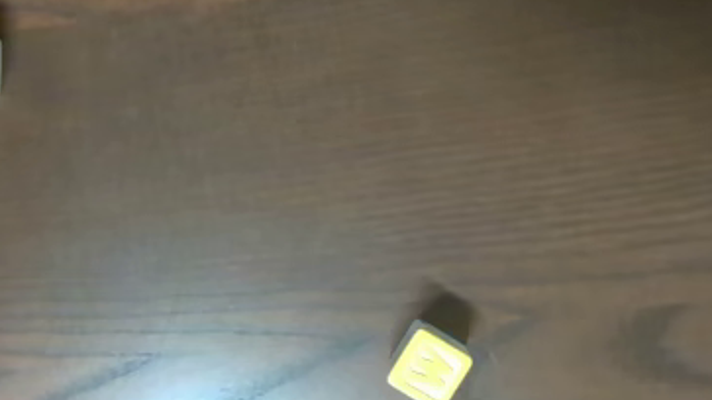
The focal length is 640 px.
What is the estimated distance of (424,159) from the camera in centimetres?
32.6

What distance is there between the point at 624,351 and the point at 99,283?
0.27 metres

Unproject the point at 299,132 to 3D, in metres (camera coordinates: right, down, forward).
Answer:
(-0.029, -0.034, 0.330)

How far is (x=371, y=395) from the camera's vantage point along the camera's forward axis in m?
0.32

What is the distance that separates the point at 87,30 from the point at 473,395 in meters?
0.28

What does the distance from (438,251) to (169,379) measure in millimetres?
155

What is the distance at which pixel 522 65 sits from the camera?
325 millimetres

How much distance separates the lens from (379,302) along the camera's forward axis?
32.5 centimetres

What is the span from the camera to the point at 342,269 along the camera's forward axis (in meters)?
0.33

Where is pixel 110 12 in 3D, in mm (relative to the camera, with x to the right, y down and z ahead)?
(-128, -98, 336)

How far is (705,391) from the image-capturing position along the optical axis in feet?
1.04

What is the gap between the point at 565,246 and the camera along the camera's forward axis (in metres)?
0.32

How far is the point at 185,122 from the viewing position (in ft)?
1.09

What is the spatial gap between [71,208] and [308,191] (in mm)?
126

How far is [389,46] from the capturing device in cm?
32.8

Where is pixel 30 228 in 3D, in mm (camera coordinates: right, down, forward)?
(-173, 15, 335)

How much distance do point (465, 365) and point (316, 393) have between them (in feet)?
0.27

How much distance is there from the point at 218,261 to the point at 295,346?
0.194 ft
